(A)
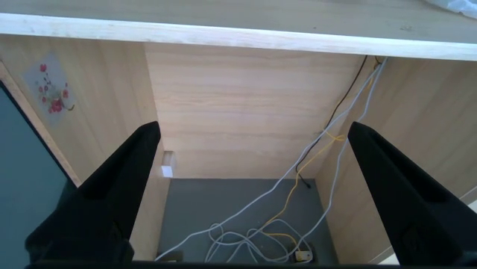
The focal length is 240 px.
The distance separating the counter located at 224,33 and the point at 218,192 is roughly 1068 mm.
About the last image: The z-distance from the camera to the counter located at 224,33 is 213 mm.
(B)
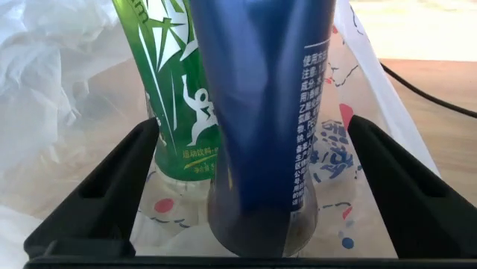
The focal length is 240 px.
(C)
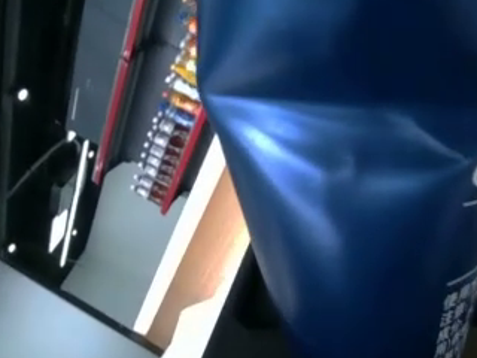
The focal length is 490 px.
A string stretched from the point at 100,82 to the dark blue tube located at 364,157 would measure 2625 mm.
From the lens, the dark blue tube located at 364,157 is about 49 mm away.
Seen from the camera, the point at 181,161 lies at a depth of 2332 mm.
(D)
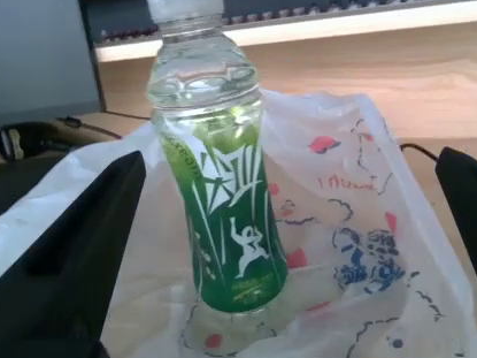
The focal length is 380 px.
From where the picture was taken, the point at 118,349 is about 277 mm away.
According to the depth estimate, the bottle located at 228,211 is 240 mm from the camera.
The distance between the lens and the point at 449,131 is 501 mm.
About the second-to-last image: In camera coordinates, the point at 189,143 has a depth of 2281 mm.
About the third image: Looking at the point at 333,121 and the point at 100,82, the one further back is the point at 100,82.
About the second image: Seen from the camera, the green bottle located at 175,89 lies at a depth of 143 mm.
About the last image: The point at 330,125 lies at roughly 350 mm from the camera.
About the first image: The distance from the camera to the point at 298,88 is 901 mm.
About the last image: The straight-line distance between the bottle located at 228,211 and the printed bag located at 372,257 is 141 mm.
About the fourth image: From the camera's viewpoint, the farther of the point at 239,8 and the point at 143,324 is the point at 239,8.
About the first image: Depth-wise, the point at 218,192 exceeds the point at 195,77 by 375 mm.
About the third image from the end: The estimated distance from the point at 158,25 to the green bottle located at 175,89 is 35 mm.
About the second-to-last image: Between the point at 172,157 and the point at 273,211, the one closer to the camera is the point at 273,211.
